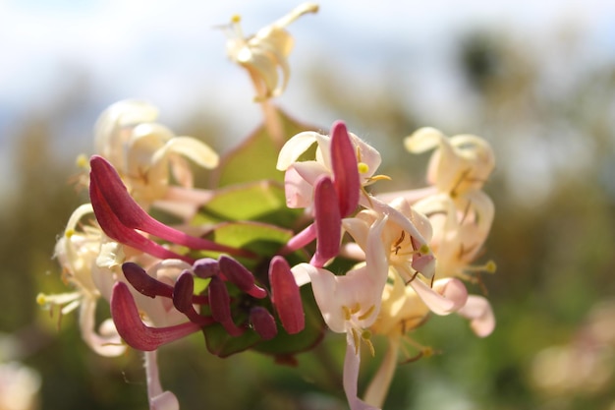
the unopened bud at pixel (286, 296), width
about 0.5 cm
need width of the elongated flower tube at pixel (135, 216)
about 0.6 cm
depth check: the elongated flower tube at pixel (135, 216) vs the green leaf at pixel (249, 205), which is farther
the green leaf
Of the cream tubular flower at pixel (85, 282) and the pink flower bud at pixel (344, 169), which has the smaller depth?
the pink flower bud
